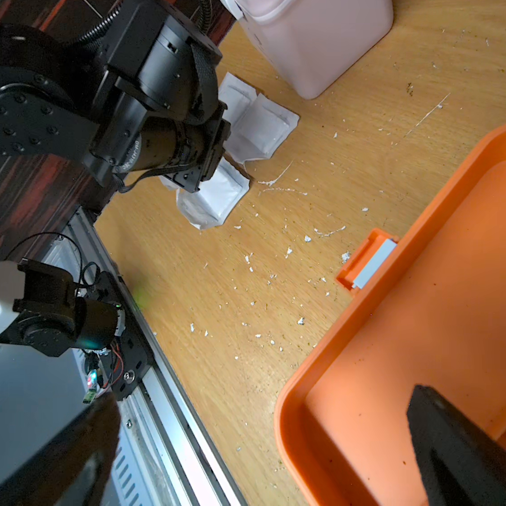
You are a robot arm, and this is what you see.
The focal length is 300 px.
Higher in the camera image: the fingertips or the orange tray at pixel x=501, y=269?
The orange tray at pixel x=501, y=269.
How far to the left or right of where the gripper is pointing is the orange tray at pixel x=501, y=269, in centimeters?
12.9 cm right.
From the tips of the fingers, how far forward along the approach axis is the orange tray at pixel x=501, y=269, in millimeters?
About 76 mm.
